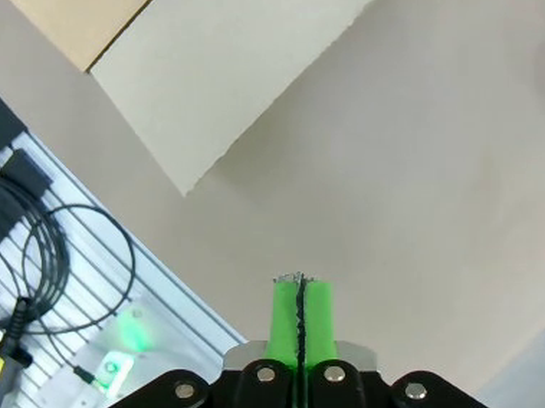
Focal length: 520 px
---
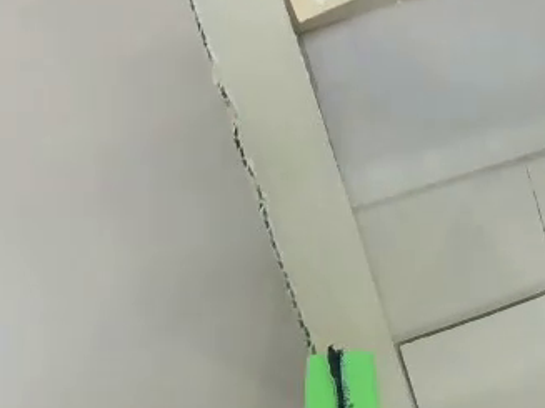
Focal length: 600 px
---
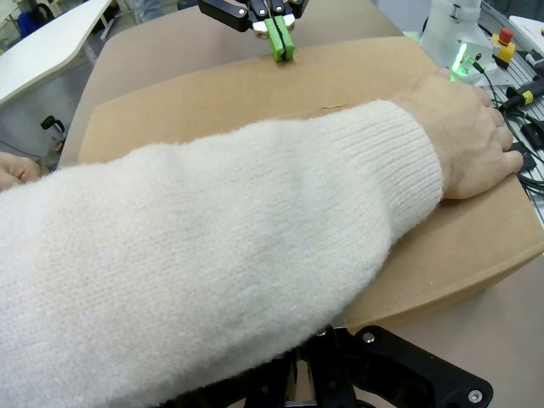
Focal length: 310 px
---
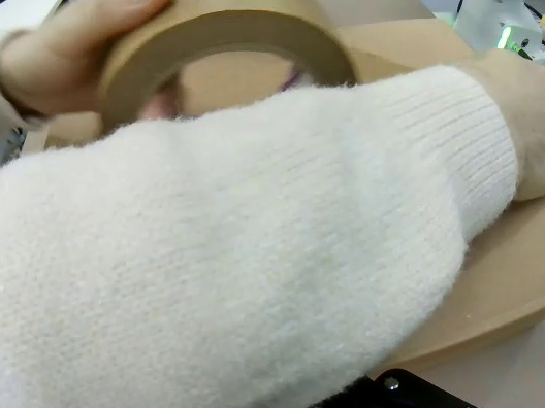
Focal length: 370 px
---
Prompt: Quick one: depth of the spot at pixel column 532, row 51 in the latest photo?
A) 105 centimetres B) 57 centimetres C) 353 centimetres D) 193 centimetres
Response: B

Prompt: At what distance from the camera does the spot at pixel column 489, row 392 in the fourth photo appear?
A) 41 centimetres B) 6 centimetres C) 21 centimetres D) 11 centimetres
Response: C

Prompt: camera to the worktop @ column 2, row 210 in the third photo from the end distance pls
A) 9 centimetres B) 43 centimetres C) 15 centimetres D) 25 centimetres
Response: B

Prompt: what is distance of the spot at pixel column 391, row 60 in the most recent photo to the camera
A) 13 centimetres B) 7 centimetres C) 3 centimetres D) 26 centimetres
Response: D

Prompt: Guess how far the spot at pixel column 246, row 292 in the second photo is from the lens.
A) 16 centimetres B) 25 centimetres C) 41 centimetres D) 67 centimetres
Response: C

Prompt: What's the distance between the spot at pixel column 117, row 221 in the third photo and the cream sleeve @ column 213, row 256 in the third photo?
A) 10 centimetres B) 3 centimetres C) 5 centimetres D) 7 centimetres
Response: B

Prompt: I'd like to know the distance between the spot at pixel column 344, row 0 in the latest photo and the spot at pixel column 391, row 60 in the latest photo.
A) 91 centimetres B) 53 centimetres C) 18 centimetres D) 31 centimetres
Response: D

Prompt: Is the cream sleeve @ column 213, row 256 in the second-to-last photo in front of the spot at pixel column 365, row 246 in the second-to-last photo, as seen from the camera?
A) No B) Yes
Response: B

